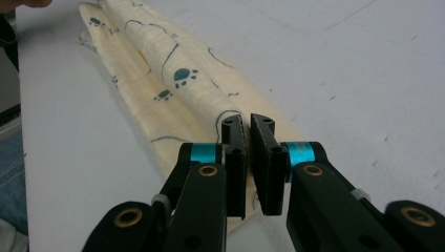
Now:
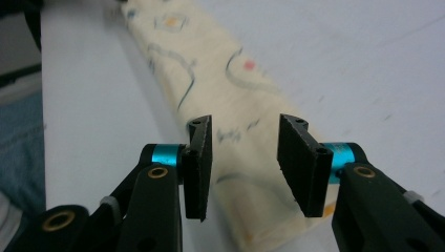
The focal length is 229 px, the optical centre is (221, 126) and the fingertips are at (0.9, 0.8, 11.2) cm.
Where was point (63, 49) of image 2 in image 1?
[40, 79]
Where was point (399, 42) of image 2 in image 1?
[342, 25]
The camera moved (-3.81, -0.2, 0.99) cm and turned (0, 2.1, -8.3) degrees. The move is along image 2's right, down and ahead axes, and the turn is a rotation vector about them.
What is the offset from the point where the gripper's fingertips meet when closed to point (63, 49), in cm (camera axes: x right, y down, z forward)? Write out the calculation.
In image 1: (40, 79)
Lens distortion: small
With the camera's turn undone = (40, 79) rotated by (0, -2.1, 8.3) degrees = (35, 51)
Parallax in x = 35 − 63 = -28 px
Pixels from centre = 35 − 221 = -186 px
Depth = (focal length × move right − pixels from centre × move ahead) / parallax = (229 × (-3.81) − (-186) × 0.99) / (-28) = (-872.49 − (-184.14)) / (-28) = -688.35 / (-28) = 24.6 cm
Right of the camera ≈ -17.2 cm
Down from the camera ≈ -8.4 cm
From the fingertips = (right, down, depth) − fingertips = (-17.2, -8.4, 24.6) − (0.9, 0.8, 11.2) = (-18.1, -9.2, 13.4) cm
Would closing now pinch that exact spot? no
